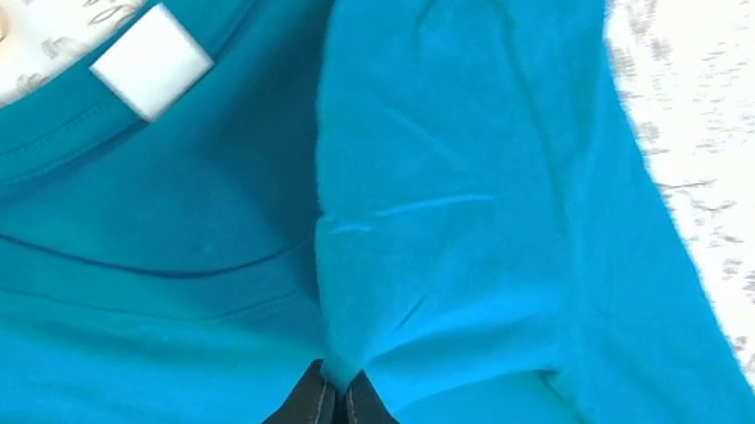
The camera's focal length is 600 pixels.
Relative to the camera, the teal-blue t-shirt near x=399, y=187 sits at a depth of 8 inches.
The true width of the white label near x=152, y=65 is 1 inch.
